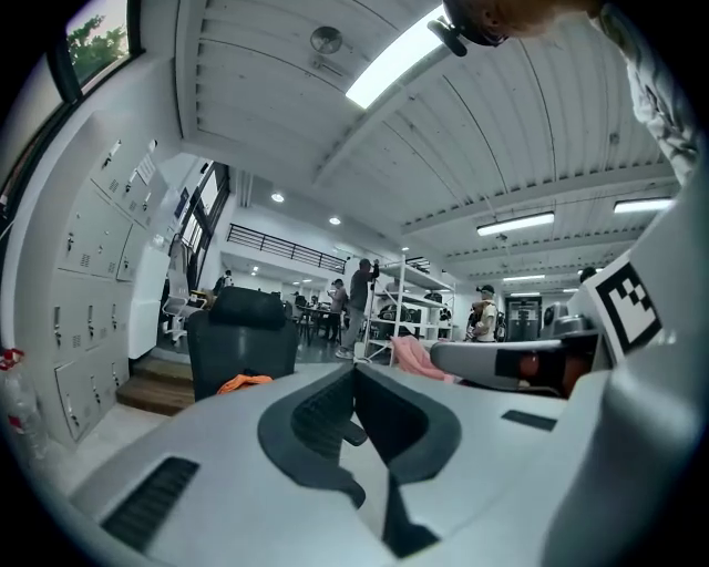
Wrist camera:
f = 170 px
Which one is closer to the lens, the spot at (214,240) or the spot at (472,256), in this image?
spot at (472,256)

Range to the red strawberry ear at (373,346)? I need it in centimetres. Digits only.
Can't see any red strawberry ear.

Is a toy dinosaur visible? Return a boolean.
False

